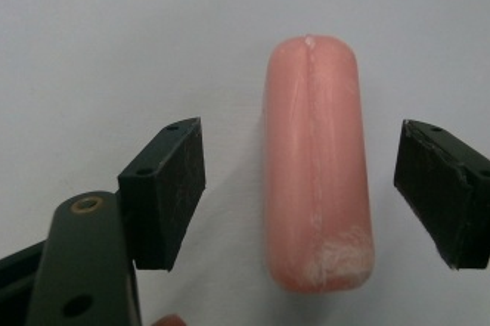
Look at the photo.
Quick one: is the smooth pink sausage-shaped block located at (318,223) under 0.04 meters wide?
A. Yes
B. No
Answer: A.
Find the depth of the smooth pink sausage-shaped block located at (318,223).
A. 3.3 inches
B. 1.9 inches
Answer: A.
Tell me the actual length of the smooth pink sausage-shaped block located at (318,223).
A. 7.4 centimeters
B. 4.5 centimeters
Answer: A.
